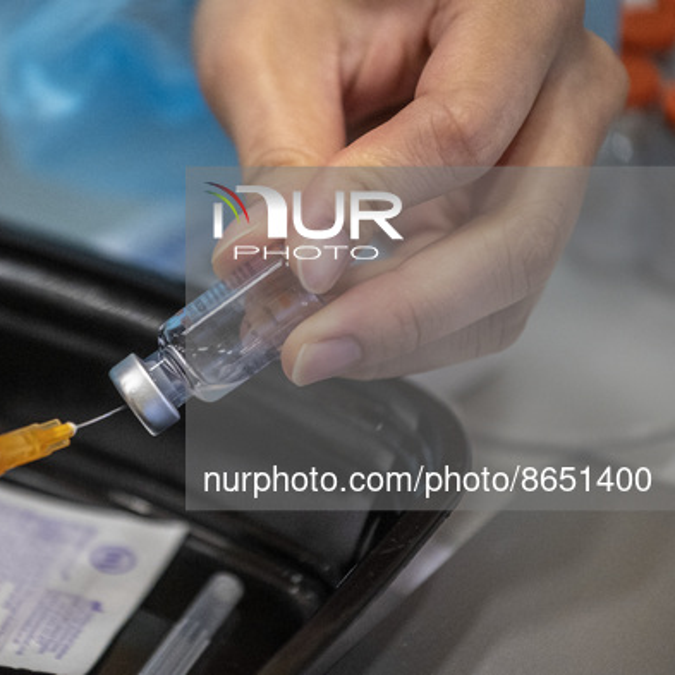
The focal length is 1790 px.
Query: How far off is the orange bottle cap at pixel column 651, row 30 from whoever took this picture?
A. 0.458 meters
B. 0.279 meters
C. 0.170 meters
Result: A
Query: Please tell me the depth of the glass vial at pixel column 215, row 342 as seen from the camera.
A. 0.077 meters
B. 0.206 meters
C. 0.126 meters
D. 0.339 meters
Result: D
Query: In this photo, does the point at column 404, row 11 lie less than 0.6 meters from the point the shot was taken from?
A. No
B. Yes
Result: B
Query: Tell which is farther away: the point at column 95, row 224 or the vial cap at pixel column 143, row 395.
A. the vial cap at pixel column 143, row 395
B. the point at column 95, row 224
Result: B
Query: Estimate the camera's range to the point at column 43, row 519.
A. 0.385 meters
B. 0.557 meters
Result: A
Query: Along the viewing direction, how far away is the point at column 500, row 227?
A. 0.114 meters
B. 0.198 meters
C. 0.344 meters
D. 0.597 meters
Result: C
